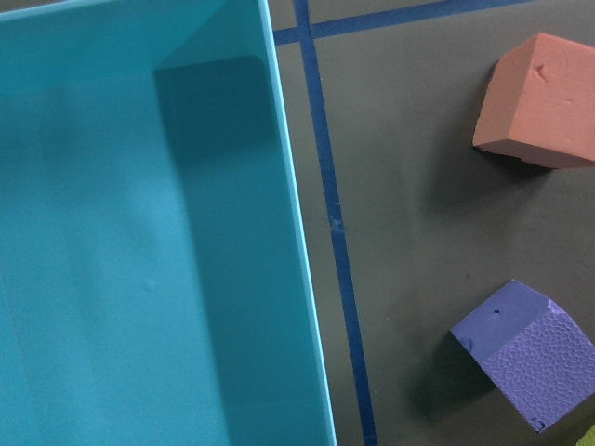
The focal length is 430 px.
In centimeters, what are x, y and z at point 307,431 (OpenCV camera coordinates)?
(0.7, 15.6, 32.7)

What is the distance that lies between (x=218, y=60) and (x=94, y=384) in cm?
25.5

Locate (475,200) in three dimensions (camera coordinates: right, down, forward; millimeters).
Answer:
(125, -18, 303)

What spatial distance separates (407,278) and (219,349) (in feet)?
0.484

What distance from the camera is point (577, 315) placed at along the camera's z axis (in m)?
0.311

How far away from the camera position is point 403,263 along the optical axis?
1.018ft

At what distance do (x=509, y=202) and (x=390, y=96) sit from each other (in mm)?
112

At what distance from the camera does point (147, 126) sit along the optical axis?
0.989 feet

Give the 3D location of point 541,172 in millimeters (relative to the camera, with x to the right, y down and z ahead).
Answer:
(169, -37, 300)

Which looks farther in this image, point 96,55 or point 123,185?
point 123,185

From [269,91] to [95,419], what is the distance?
0.278m

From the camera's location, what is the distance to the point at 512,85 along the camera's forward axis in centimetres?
25.7

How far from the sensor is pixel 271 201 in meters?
0.306

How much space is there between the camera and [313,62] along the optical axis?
0.295 metres

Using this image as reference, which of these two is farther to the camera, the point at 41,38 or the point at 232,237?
the point at 232,237

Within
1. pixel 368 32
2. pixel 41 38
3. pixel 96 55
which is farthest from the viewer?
pixel 368 32

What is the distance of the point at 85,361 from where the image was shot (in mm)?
324

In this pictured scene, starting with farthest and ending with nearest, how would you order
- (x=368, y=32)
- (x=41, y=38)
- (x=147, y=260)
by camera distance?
(x=147, y=260) > (x=368, y=32) > (x=41, y=38)

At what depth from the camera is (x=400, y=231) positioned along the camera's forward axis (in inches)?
12.10

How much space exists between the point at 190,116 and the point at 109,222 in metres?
0.096

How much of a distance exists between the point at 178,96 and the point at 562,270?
297 mm

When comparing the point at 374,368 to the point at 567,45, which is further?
the point at 374,368

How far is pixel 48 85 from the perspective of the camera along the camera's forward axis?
11.67 inches
